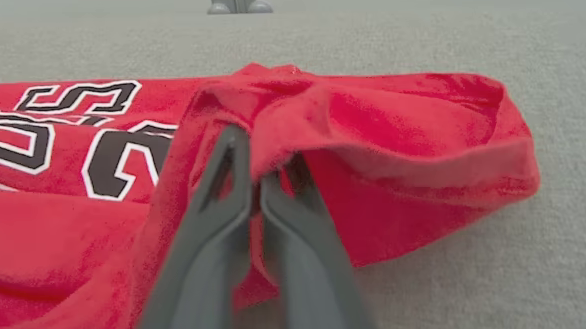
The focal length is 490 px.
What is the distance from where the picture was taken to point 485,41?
35.0 cm

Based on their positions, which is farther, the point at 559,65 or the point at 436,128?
the point at 559,65

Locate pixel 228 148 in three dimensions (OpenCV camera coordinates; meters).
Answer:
(-0.012, -0.003, 0.097)

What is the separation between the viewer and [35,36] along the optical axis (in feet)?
1.392

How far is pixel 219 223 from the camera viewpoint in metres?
0.079

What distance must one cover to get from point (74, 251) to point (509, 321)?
6.30 inches

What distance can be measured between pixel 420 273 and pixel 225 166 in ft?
0.467

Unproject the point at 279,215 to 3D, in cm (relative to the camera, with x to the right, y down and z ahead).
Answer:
(-0.2, 0.8, 8.1)

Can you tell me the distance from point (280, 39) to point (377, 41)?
7.2cm

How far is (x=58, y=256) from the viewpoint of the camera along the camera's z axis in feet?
0.571

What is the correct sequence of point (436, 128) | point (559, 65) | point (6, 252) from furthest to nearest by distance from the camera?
1. point (559, 65)
2. point (436, 128)
3. point (6, 252)

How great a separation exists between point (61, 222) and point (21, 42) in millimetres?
311

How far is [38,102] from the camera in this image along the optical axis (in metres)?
0.266

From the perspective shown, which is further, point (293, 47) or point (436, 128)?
point (293, 47)

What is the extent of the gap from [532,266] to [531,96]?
0.397ft

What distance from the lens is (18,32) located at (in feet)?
1.438

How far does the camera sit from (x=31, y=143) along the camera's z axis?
214 mm

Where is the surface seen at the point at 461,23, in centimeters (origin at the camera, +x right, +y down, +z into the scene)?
(12.7, -10.6, 37.8)

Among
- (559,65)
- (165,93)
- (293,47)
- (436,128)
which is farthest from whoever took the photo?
(293,47)

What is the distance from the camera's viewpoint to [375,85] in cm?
28.5

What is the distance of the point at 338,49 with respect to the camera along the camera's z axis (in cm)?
35.4

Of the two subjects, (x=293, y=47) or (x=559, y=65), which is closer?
(x=559, y=65)
